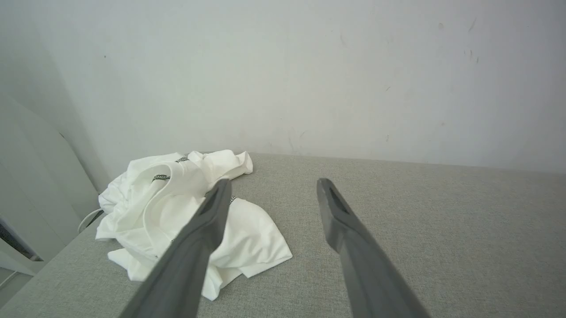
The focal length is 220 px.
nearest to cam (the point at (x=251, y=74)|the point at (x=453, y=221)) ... The point at (x=453, y=221).
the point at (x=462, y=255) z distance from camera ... 24 cm.
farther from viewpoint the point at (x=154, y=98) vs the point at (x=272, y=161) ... The point at (x=154, y=98).
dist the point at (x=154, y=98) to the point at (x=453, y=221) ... 77 cm.
